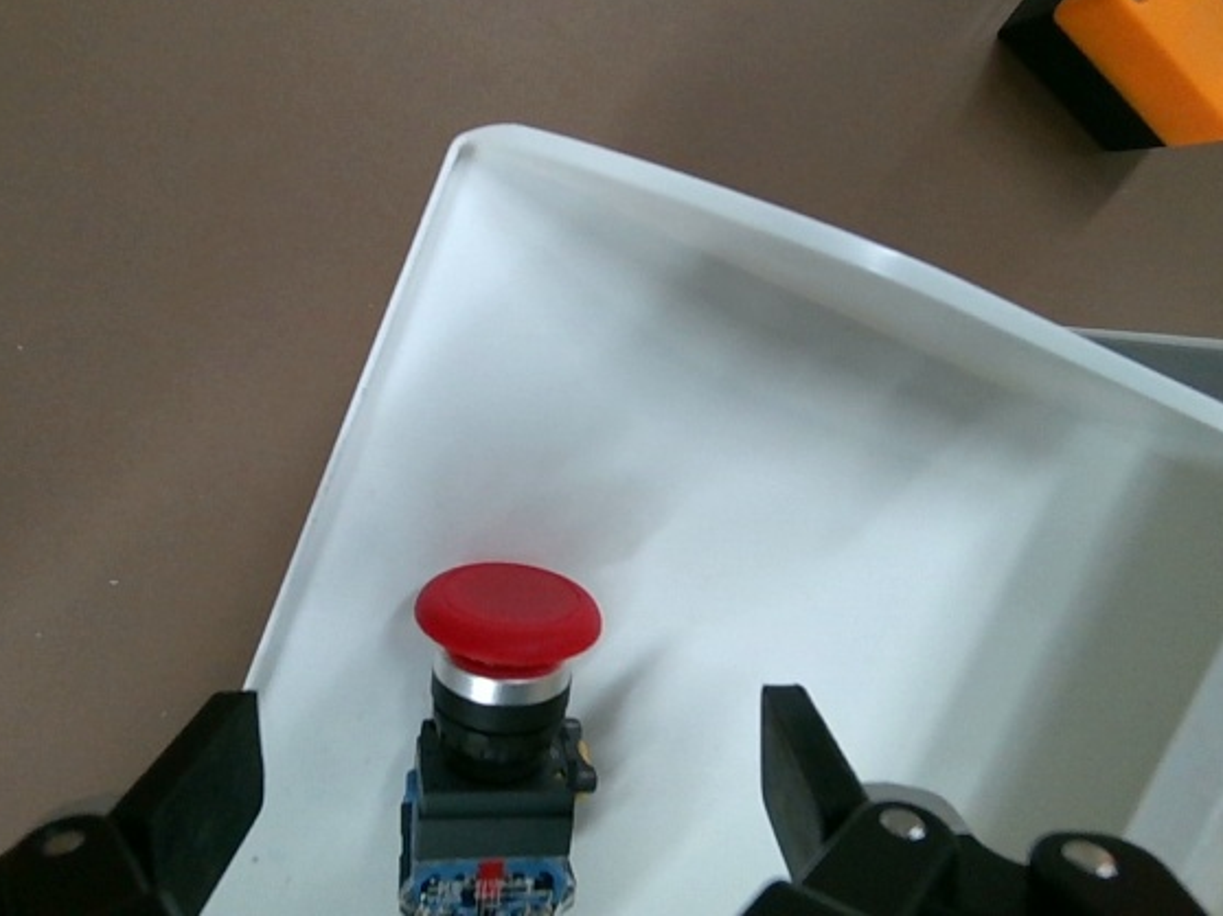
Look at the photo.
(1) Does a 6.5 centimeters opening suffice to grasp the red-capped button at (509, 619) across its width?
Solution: yes
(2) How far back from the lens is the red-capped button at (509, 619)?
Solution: 6.5 inches
